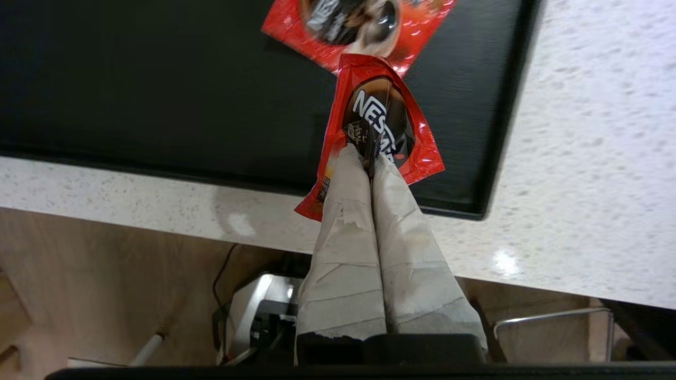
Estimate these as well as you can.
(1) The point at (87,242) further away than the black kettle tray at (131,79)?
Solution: yes
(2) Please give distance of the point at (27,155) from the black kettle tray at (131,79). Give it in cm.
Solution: 9.4 centimeters
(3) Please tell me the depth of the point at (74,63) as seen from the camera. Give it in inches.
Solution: 8.2 inches
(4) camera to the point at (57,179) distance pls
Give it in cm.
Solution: 23.5 centimeters
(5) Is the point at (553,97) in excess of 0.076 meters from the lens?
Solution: yes
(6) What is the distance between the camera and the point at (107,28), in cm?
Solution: 19.9 centimeters
